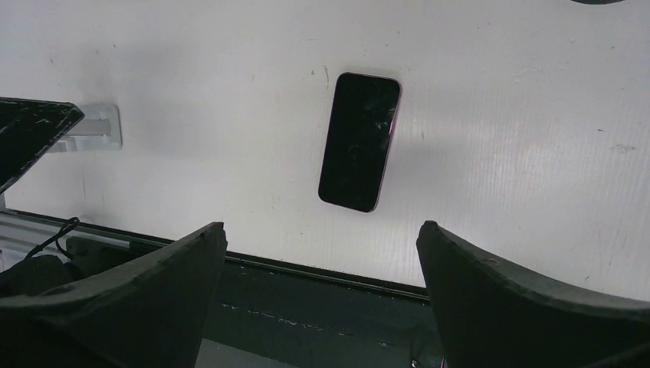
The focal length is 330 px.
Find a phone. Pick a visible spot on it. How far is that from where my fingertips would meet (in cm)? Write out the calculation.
Where the fingertips would meet: at (322, 226), depth ≈ 14.9 cm
Phone: at (366, 95), depth ≈ 35.2 cm
Ahead = object depth - fingertip depth = 35.2 - 14.9 = 20.3 cm
Right of the fingertips ≈ 4.5 cm
Down from the fingertips ≈ -11.5 cm
Distance = sqrt(ahead^2 + right^2 + down^2) = sqrt(20.3^2 + 4.5^2 + (-11.5)^2) = 23.8 cm
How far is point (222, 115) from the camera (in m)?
0.424
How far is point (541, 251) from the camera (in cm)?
32.6
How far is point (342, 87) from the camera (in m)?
0.360
